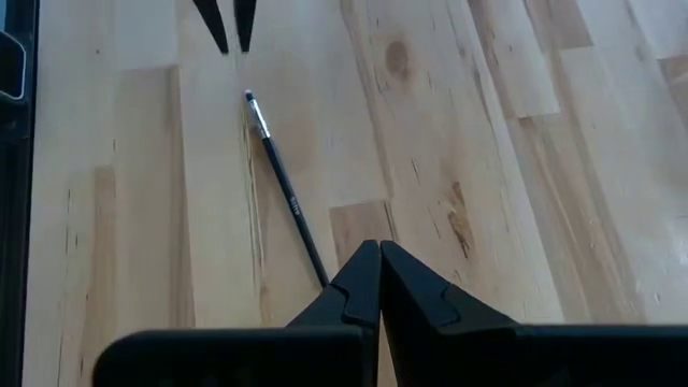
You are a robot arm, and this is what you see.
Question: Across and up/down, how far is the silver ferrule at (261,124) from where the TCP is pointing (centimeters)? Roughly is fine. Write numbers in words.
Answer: seven centimetres to the left / two centimetres up

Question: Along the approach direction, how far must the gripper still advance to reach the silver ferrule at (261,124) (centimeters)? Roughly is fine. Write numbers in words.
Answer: fourteen centimetres

